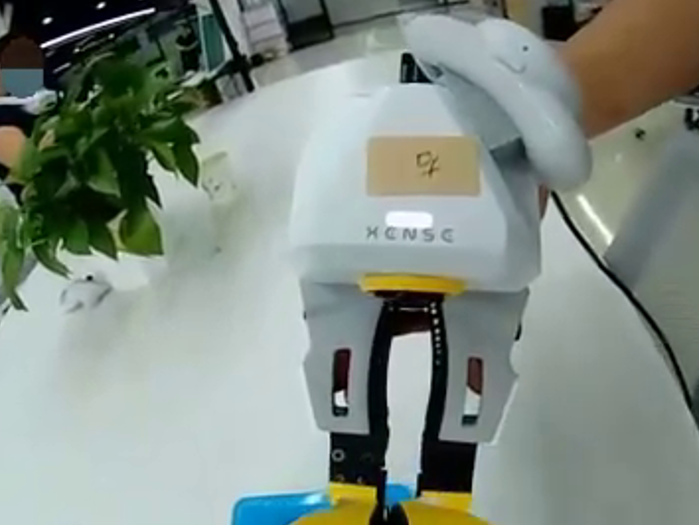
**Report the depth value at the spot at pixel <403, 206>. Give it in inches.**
3.6 in

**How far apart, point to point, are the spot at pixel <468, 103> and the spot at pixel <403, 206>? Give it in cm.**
3.4 cm

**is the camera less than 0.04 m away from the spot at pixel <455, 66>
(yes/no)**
no

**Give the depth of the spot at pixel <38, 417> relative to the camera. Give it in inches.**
17.6 in

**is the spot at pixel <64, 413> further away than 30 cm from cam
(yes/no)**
yes

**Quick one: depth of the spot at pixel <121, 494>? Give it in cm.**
32.2 cm

